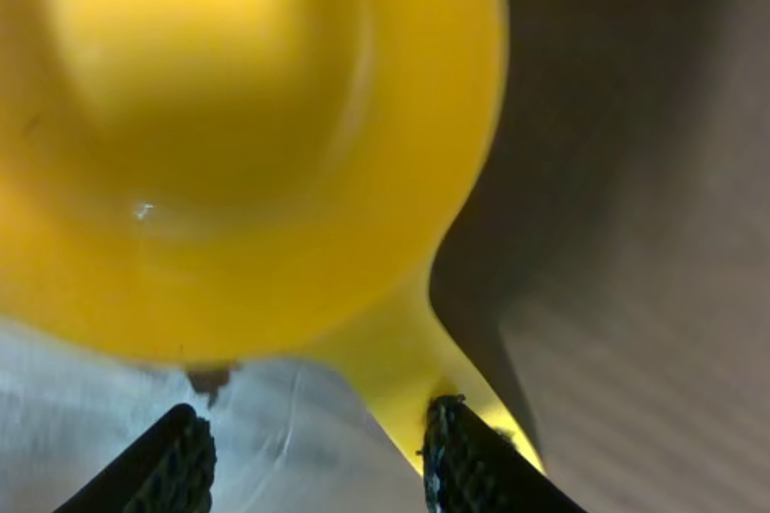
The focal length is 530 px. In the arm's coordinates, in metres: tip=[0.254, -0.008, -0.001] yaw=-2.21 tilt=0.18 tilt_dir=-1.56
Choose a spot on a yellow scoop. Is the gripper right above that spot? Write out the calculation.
Yellow scoop: at (162, 138)
Where the gripper would land: (304, 394)
Error right in the image ≈ -0.023 m
Error up in the image ≈ 0.051 m
Image right, in the arm's axes = (cos(yaw), sin(yaw)) = (cos(-2.21), sin(-2.21)) = (-0.597, -0.803)
Image up, in the arm's axes = (-sin(yaw), cos(yaw)) = (0.803, -0.597)
Move = error right × image right + error up × image up = -0.023 × (-0.597, -0.803) + 0.051 × (0.803, -0.597) = (0.055, -0.012) m
Target = tip + move = (0.254, -0.008) + (0.055, -0.012) = (0.309, -0.020) m
Length of the move = √(0.055² + (-0.012)²) = 0.056 m
Lined up (within 0.02 m)? 0.056 ≥ 0.02, so no
